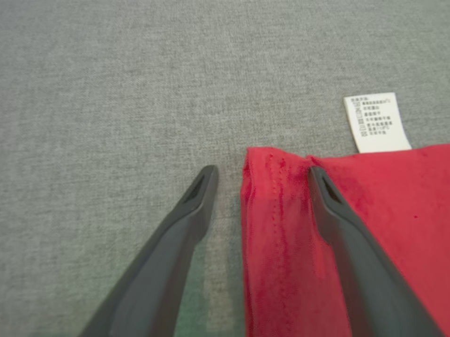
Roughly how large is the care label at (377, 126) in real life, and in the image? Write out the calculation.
Real size ≈ 3.0 cm
Edge pixels: (367, 94), (385, 151)
Apparent size = sqrt((385 - 367)^2 + (151 - 94)^2) = 60 px
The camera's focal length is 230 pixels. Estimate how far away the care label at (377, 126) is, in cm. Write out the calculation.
Distance from the camera = focal length * real size / apparent size = 230 * 3.0 / 60 = 11.5 cm
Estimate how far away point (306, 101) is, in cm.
11.1
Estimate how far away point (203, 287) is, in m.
0.084
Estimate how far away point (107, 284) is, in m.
0.083
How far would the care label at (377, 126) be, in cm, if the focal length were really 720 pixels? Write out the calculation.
Distance from the camera = focal length * real size / apparent size = 720 * 3.0 / 60 = 36.0 cm
